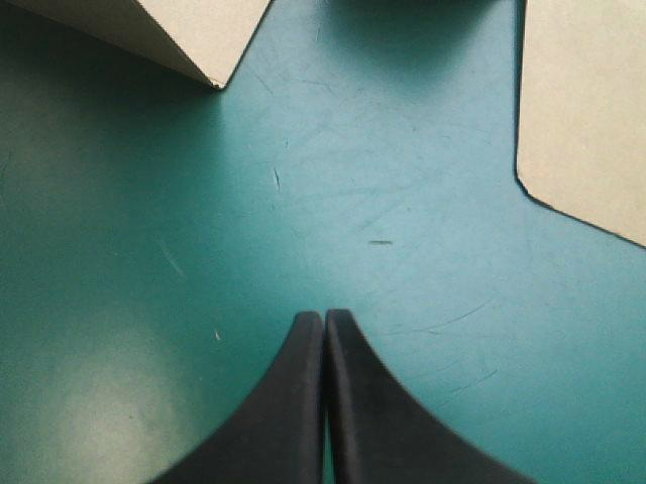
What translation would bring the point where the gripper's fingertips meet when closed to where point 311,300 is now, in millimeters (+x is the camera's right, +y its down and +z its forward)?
(-5, 1, 75)

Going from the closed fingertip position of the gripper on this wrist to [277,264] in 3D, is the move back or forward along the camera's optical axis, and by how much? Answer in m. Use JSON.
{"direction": "forward", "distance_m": 0.078}

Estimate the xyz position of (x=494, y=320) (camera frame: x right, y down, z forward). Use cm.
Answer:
(6.8, 4.0, 19.4)

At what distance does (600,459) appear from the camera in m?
0.183

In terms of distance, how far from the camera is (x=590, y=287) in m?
0.197

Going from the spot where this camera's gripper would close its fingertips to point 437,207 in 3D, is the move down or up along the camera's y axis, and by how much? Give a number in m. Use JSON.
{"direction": "up", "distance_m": 0.036}

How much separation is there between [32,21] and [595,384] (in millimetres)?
276

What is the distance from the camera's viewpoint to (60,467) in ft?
0.596

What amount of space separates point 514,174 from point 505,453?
0.351 ft

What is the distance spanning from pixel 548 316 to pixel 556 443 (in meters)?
0.046

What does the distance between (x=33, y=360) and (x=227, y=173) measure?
4.00 inches

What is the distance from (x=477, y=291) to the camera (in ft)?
0.643

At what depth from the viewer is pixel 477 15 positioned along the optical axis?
223mm

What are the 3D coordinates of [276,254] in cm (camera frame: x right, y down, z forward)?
(-1.7, 1.5, 19.9)

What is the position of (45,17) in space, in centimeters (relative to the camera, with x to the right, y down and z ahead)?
(-12.1, -8.8, 22.3)

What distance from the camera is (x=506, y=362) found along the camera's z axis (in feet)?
0.624

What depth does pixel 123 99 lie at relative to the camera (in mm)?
214

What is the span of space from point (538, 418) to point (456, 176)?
97 mm

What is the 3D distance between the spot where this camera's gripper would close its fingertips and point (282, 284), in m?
0.078

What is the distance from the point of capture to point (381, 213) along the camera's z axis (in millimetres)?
203

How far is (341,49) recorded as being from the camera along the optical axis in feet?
0.721

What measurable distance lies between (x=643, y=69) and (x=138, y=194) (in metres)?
0.221
